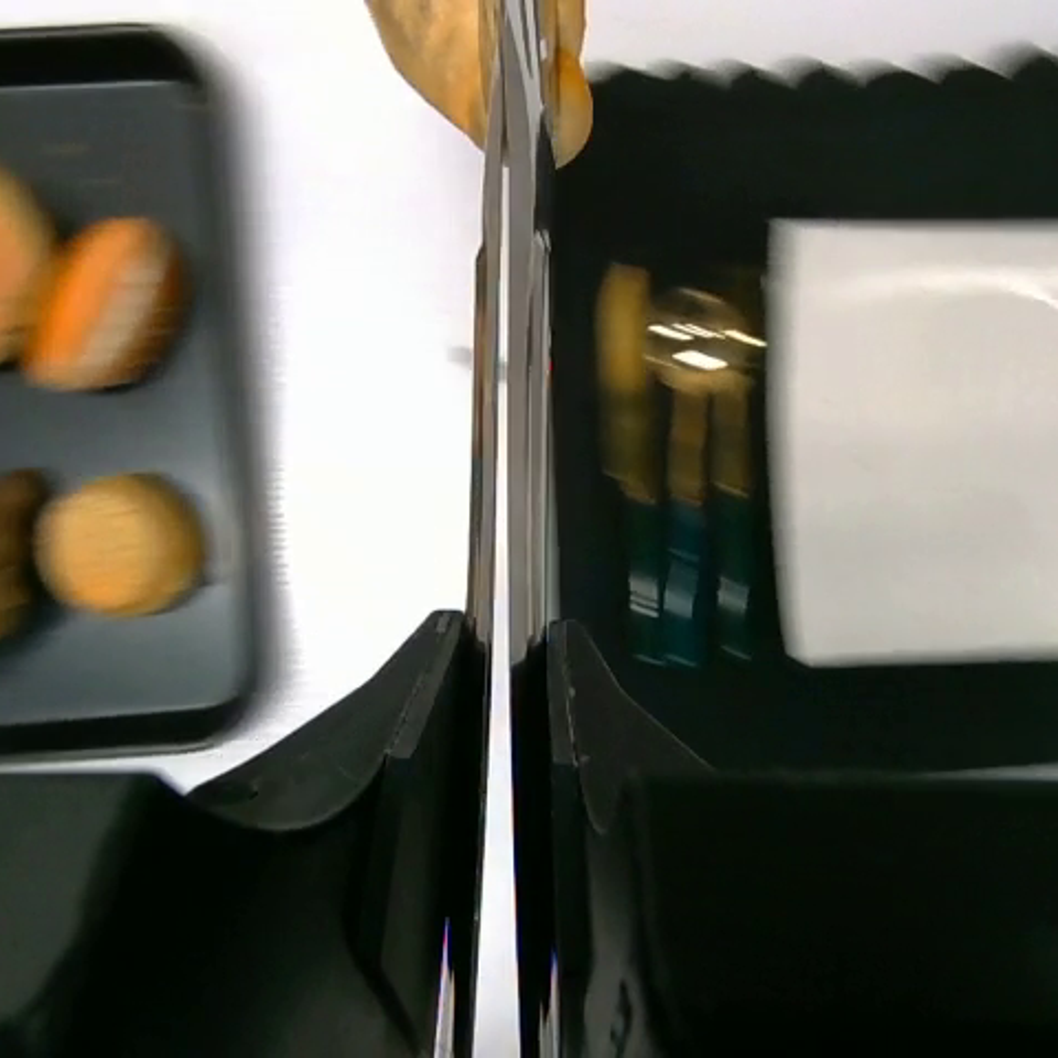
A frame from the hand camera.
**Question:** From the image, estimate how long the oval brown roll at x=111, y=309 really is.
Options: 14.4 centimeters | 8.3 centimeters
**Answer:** 8.3 centimeters

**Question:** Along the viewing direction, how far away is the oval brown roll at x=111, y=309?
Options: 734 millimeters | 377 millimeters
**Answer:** 377 millimeters

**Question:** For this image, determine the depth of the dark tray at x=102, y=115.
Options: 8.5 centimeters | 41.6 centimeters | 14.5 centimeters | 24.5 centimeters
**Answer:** 41.6 centimeters

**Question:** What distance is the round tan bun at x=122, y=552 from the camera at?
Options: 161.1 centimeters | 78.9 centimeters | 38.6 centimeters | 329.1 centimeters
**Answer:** 38.6 centimeters

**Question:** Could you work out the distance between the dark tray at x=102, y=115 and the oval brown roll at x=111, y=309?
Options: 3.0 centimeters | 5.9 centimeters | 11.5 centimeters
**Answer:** 11.5 centimeters

